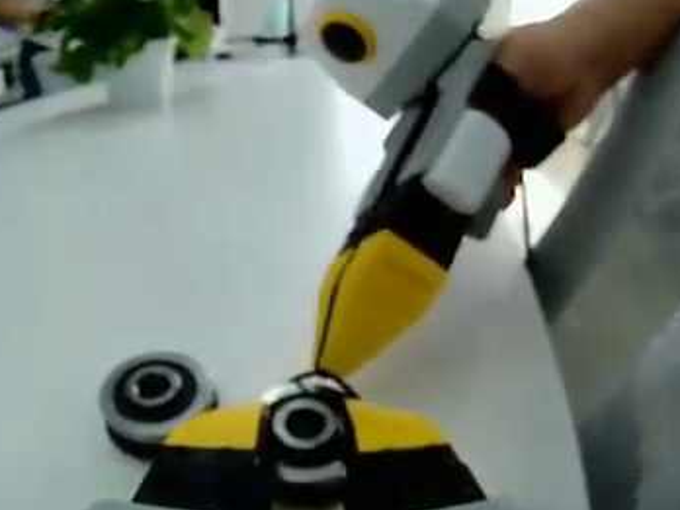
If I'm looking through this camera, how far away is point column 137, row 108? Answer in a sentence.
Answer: Judging by eye, point column 137, row 108 is 676 mm from the camera.
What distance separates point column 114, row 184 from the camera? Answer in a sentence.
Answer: The z-distance from the camera to point column 114, row 184 is 344 mm.
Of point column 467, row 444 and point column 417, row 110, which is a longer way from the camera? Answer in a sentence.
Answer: Between point column 467, row 444 and point column 417, row 110, the one lying at greater depth is point column 417, row 110.
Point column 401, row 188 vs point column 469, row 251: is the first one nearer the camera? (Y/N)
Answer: Y
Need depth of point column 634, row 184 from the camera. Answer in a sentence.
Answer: Point column 634, row 184 sits 197 mm from the camera.
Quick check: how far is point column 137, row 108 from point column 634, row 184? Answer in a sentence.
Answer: The direct distance between point column 137, row 108 and point column 634, row 184 works out to 767 mm.
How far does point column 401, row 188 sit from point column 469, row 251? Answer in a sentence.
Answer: From point column 469, row 251 to point column 401, row 188 it is 138 mm.
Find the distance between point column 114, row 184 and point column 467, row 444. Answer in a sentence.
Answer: The 3D distance between point column 114, row 184 and point column 467, row 444 comes to 356 mm.
